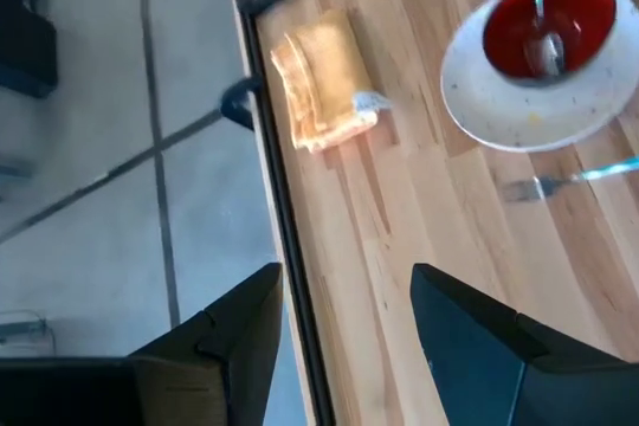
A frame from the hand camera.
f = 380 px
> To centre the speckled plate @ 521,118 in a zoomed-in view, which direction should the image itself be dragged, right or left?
Left.
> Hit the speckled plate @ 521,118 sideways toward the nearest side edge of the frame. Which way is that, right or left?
Right.
